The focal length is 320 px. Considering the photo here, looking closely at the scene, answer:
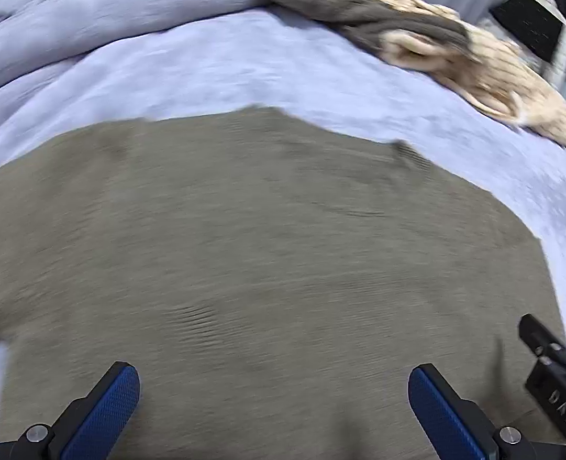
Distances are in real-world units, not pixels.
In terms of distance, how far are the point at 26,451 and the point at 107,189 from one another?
7.15 inches

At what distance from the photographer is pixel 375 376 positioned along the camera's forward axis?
164mm

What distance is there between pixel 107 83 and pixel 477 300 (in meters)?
0.37

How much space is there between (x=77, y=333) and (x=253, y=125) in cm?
19.6

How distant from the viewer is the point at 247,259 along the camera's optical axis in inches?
7.57

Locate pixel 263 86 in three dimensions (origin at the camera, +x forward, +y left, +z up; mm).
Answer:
(292, 18, 140)

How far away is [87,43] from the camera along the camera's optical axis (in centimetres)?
29.0

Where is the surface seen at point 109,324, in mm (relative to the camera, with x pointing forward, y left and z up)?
(149, 92, -48)

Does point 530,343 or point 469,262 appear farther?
point 469,262

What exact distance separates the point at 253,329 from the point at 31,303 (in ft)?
0.43

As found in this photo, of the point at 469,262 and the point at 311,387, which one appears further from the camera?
the point at 469,262

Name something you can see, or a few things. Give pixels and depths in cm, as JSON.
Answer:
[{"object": "sweater", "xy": [248, 249], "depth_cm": 19.6}, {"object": "bed", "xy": [217, 66], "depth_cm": 30.0}]

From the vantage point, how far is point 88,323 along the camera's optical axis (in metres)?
0.15

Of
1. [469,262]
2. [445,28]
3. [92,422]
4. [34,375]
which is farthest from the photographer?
[445,28]

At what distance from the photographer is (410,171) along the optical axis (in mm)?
271

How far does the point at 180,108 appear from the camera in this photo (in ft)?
0.83

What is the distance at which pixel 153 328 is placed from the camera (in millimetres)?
155

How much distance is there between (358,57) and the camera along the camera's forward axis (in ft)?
1.33
